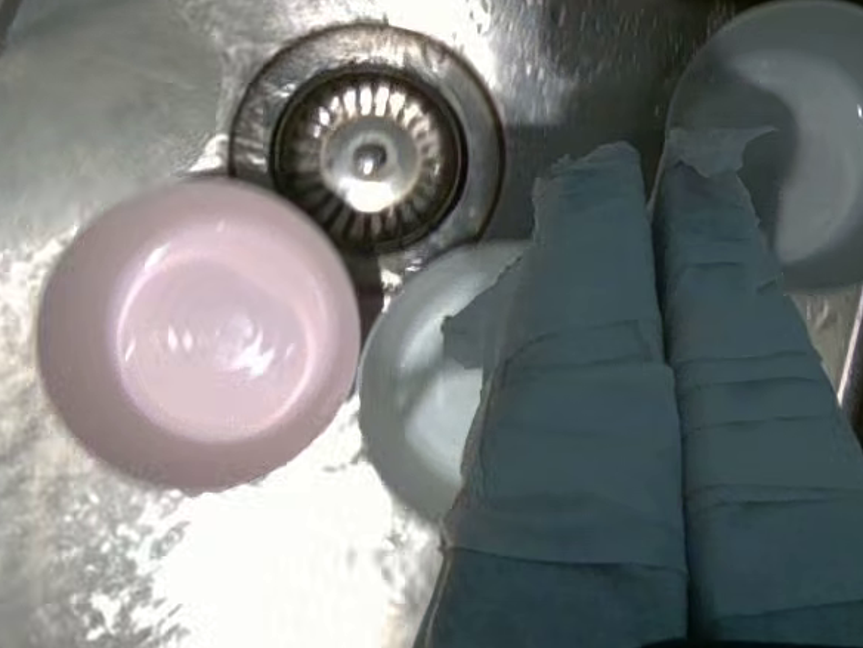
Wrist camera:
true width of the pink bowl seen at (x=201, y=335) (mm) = 133
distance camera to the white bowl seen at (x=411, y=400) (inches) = 16
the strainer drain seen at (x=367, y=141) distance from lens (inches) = 17
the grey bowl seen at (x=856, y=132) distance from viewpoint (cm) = 43
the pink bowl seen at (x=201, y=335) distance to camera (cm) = 41
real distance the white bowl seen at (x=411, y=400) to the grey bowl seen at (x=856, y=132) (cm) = 23
